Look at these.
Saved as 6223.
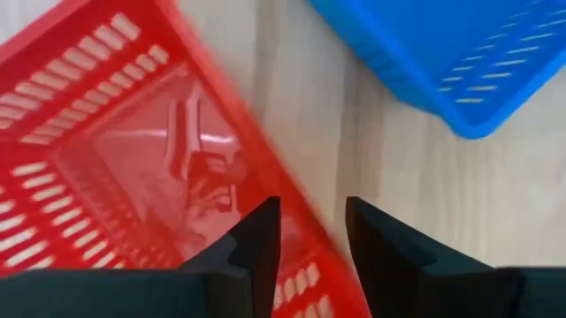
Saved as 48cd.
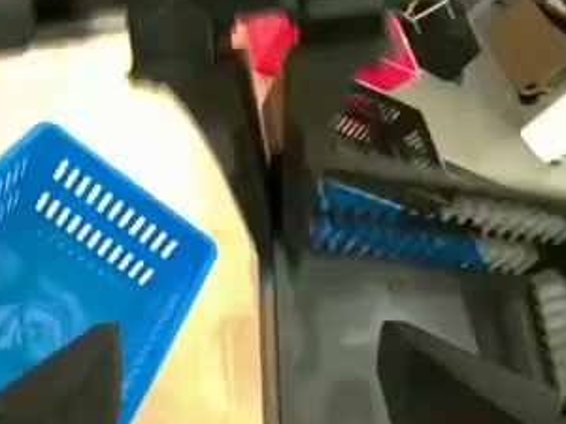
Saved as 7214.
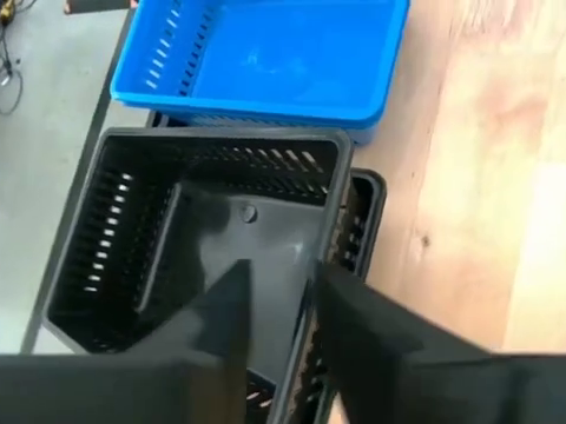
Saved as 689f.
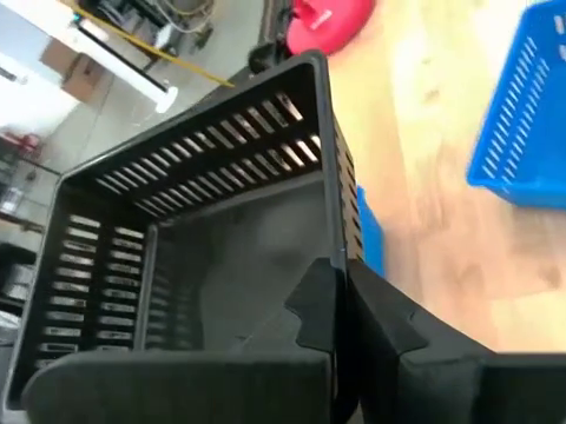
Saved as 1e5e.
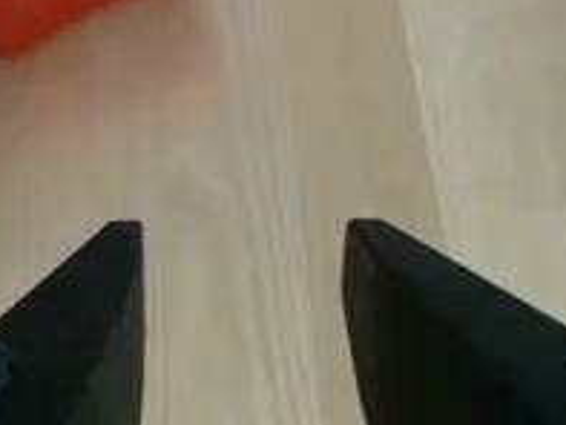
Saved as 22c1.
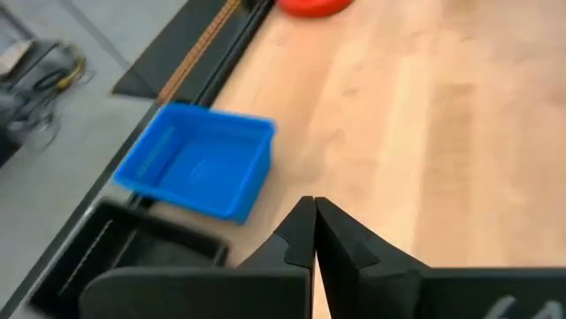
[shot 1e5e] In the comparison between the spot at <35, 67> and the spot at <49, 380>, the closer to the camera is the spot at <49, 380>.
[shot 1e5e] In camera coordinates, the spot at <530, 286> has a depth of 315 mm.
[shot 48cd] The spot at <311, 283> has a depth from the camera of 239 mm.
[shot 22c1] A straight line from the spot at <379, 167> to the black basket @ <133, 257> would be 291 mm long.
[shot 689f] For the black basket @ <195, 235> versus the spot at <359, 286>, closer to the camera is the spot at <359, 286>.
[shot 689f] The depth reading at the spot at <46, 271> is 179 mm.
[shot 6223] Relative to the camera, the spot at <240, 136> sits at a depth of 145 mm.
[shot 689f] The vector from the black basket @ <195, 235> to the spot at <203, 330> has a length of 50 mm.
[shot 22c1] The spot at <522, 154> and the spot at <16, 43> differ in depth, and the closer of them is the spot at <522, 154>.
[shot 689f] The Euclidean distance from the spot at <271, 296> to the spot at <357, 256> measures 60 mm.
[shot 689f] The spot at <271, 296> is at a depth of 165 mm.
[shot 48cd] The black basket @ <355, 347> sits 243 mm from the camera.
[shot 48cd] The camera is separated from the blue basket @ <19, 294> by 293 mm.
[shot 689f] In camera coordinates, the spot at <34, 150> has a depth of 4727 mm.
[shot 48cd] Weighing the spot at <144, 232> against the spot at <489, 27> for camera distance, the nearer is the spot at <144, 232>.
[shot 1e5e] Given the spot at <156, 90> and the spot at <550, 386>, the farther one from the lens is the spot at <156, 90>.
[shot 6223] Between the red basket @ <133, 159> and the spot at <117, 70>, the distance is 44 mm.
